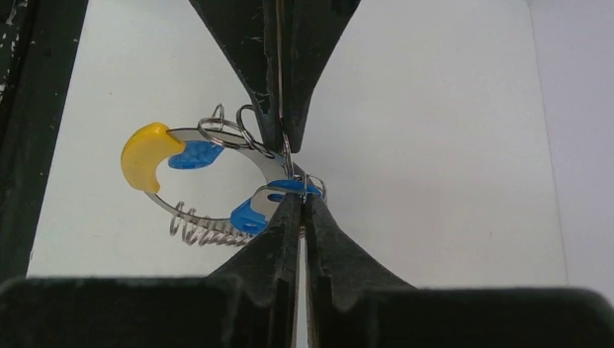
What depth does the camera see point x=3, y=91 at?
=> 31.3 centimetres.
How far is point x=548, y=74 to point x=336, y=282?
=> 79.7 centimetres.
Compute the norm of the vector from point x=439, y=232 to point x=236, y=260.
=> 47.9 centimetres.
Tell me the distance from the camera to point x=336, y=282.
=> 7.5 centimetres.
Say how much deeper point x=439, y=232 sits than point x=89, y=77.
=> 18.1 centimetres.
So how far away from us is point x=548, y=74 in this picture?
=> 72.8 centimetres.
Point x=193, y=195: less than 59 centimetres from camera?
=> Yes.
please estimate depth for point x=236, y=260
=> 9.0 centimetres.
